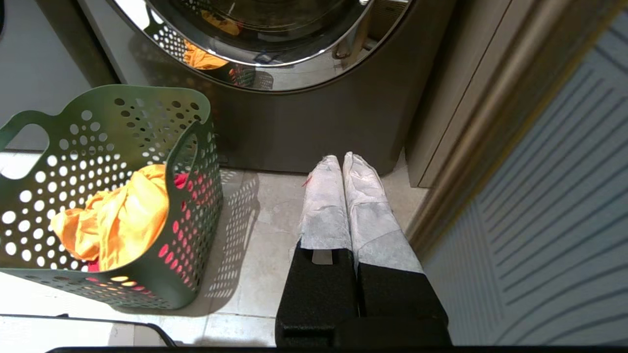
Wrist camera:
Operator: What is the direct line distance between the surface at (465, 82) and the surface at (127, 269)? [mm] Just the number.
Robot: 663
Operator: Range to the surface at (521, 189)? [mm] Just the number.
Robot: 264
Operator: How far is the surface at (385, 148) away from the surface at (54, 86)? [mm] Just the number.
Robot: 791
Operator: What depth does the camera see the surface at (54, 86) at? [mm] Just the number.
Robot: 720
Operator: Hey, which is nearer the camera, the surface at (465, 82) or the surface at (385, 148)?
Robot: surface at (465, 82)
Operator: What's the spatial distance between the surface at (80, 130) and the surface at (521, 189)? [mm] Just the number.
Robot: 738
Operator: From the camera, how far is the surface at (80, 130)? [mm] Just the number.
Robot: 620
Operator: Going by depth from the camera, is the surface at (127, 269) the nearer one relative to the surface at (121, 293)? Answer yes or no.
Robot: Yes.
